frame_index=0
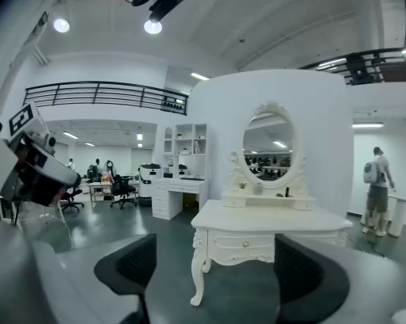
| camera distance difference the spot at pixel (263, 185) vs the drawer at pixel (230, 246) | 13in |
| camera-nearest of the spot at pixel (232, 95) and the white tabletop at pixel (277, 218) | the white tabletop at pixel (277, 218) |
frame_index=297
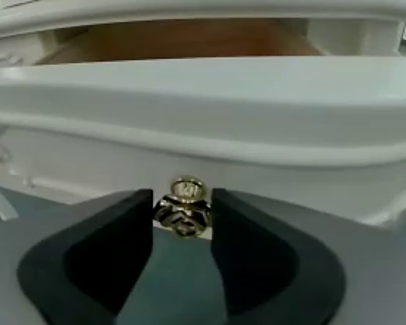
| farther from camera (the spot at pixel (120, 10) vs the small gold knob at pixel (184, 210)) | the spot at pixel (120, 10) |
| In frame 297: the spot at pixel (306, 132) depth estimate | 4in |
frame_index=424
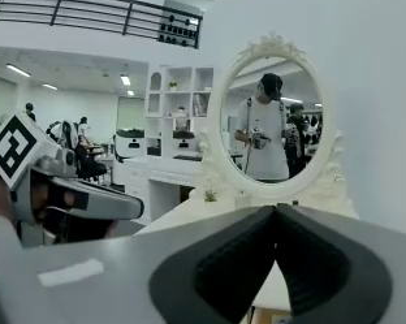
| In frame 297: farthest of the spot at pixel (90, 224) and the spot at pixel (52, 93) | the spot at pixel (52, 93) |
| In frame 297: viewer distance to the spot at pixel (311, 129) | 4in |
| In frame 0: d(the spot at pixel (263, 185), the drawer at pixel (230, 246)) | 21in |
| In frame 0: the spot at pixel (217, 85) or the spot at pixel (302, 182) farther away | the spot at pixel (217, 85) |
